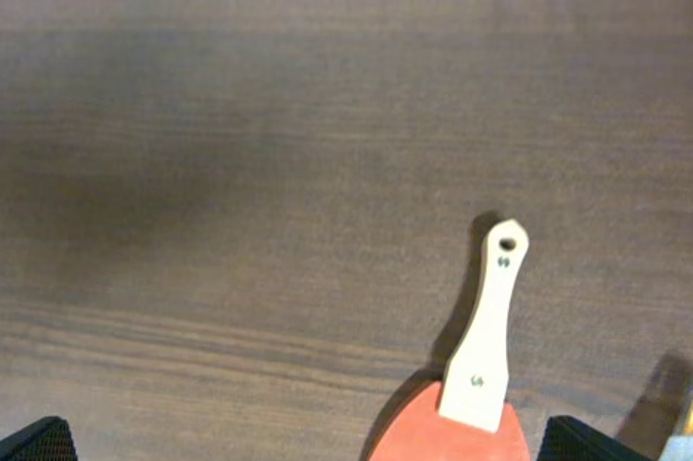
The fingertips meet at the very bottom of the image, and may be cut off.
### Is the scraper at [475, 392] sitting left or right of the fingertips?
It's right for the scraper at [475, 392].

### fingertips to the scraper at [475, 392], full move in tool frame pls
Move 10.2 cm right, 11.3 cm down and 15.3 cm forward.

